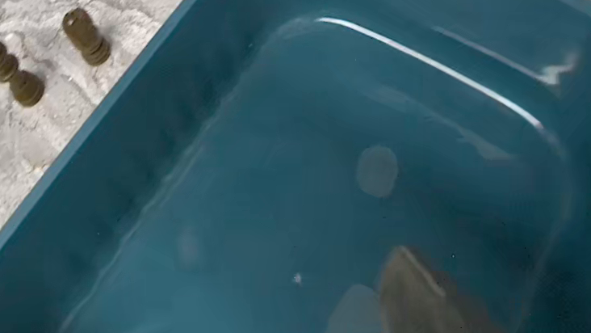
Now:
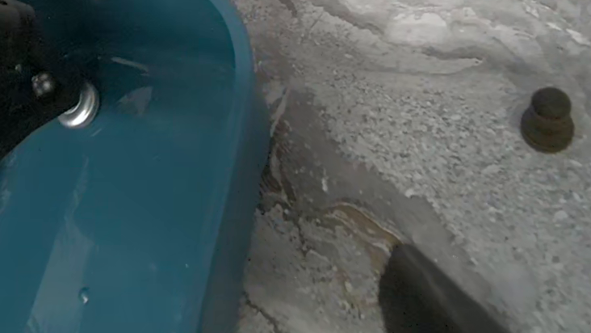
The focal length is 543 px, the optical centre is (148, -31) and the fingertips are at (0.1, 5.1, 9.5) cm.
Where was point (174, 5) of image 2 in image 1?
[495, 5]
